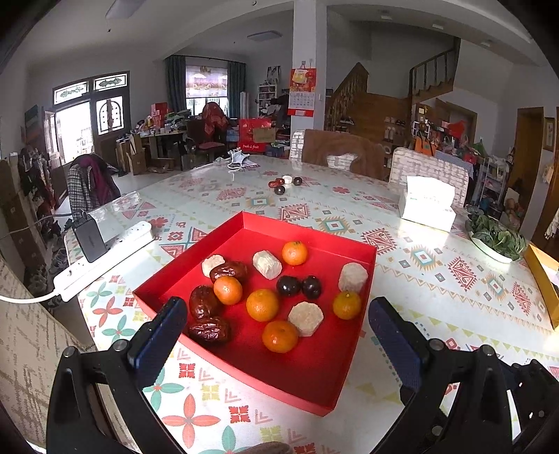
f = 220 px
(1) Let me know the depth of the patterned tabletop seen at (412,279). (Unit: millimetres) No need to be exact.
Solution: 272 mm
(2) Let me know the depth of the shallow red tray seen at (326,361). (Unit: millimetres) No need to be exact.
Solution: 176 mm
(3) Let me know the depth of the surface at (228,271). (Unit: millimetres) No need to be exact.
Solution: 247 mm
(4) Let me know the depth of the surface at (270,86). (Unit: millimetres) No need to be exact.
Solution: 5354 mm
